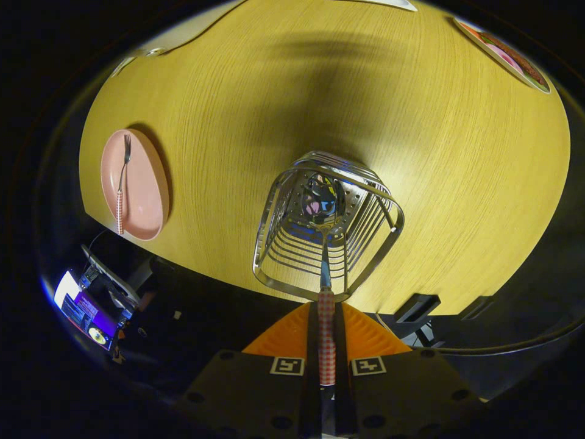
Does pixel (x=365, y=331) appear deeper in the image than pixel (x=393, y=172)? no
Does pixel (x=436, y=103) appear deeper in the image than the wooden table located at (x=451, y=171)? no
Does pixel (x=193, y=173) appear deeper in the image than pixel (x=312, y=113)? yes
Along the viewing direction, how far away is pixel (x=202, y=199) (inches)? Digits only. 9.4
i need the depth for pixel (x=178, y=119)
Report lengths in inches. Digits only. 7.5
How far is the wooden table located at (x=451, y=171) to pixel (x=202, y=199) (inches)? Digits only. 11.4
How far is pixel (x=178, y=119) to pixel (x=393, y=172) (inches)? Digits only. 10.3
